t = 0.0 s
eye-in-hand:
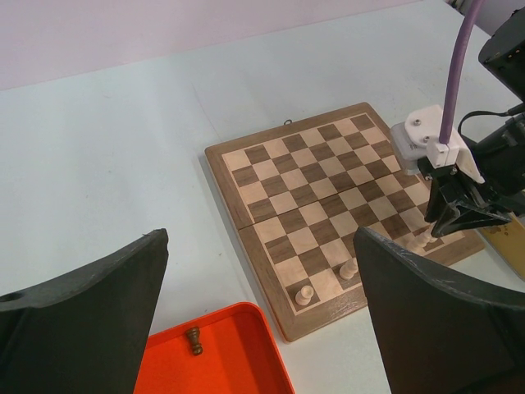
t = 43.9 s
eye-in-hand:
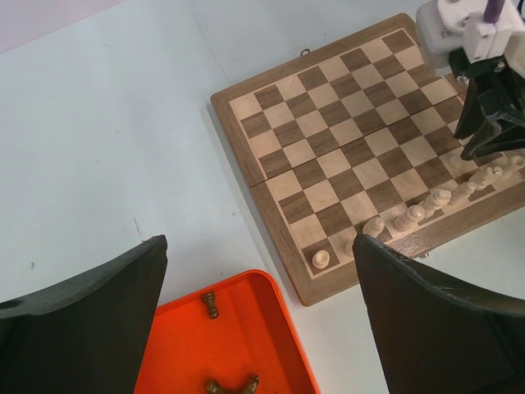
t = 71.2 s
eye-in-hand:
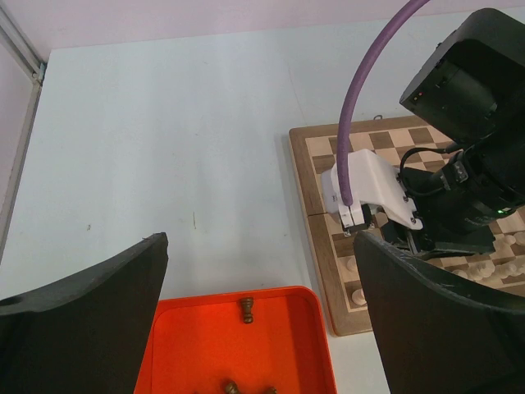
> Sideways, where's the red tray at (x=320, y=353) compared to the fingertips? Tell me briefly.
Just about 2.4 in to the right.
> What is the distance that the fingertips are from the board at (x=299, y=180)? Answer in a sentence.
It's 11.4 in.
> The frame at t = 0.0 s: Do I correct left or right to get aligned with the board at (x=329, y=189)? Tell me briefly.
Right, as far as I can tell.
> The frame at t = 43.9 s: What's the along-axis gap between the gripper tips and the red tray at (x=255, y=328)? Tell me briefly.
1.1 in or so.
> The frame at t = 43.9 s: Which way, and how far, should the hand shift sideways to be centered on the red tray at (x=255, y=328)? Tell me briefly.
0.3 in to the left, approximately.
